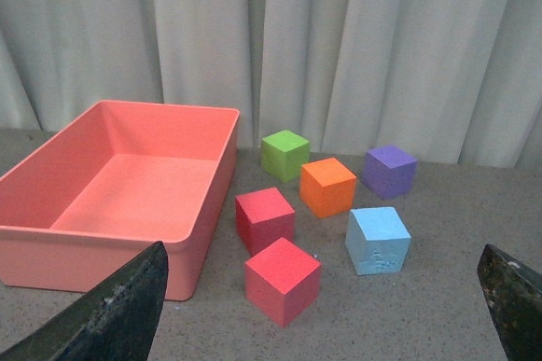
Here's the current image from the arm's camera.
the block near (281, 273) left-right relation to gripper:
left
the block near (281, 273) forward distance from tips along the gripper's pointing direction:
212 millimeters
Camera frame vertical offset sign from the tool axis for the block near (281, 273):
down
